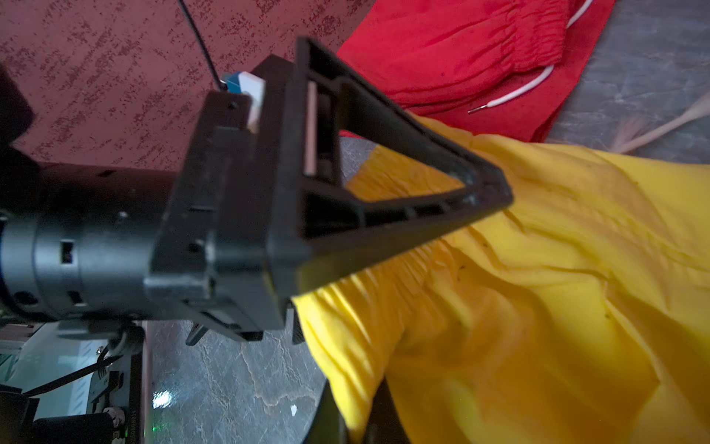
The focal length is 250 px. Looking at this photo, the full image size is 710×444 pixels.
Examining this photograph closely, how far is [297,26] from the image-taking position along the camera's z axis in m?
0.405

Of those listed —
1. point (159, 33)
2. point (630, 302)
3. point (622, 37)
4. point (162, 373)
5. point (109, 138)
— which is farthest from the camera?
point (109, 138)

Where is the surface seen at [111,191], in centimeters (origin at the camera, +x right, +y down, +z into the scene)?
(-7.9, -0.8, 8.2)

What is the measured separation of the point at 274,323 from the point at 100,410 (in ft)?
1.198

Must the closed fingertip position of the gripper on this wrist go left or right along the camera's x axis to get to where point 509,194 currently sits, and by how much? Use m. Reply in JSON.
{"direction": "right", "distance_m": 0.055}

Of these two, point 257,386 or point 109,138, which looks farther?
point 109,138

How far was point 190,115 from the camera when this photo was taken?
0.394 metres

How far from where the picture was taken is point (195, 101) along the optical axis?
38.7 centimetres

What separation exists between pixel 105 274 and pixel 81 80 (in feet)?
1.304

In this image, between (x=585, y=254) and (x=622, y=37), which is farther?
(x=622, y=37)

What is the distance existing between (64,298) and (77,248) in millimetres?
17

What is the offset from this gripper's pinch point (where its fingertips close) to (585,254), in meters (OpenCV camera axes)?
(0.135, -0.030, 0.047)

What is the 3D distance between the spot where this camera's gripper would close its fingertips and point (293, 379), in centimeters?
14.2

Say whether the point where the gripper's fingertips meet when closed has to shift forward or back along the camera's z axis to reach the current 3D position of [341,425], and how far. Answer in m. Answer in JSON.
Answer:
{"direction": "back", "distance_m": 0.035}

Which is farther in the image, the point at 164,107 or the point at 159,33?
the point at 164,107

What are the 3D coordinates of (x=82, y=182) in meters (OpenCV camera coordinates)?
(-0.090, -0.010, 0.083)

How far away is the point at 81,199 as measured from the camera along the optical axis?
0.080 metres

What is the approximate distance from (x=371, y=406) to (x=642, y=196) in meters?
0.201

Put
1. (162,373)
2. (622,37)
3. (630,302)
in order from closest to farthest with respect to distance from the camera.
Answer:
(630,302) → (622,37) → (162,373)

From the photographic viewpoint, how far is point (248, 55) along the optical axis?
15.40 inches

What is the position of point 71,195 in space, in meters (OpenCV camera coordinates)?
(-0.090, -0.006, 0.080)

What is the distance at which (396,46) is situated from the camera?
0.907ft

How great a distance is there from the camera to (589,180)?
15.3 cm

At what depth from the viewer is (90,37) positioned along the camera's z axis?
11.75 inches

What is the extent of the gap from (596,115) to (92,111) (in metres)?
0.561

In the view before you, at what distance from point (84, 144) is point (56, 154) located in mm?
33

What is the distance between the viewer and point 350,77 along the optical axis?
8.3cm
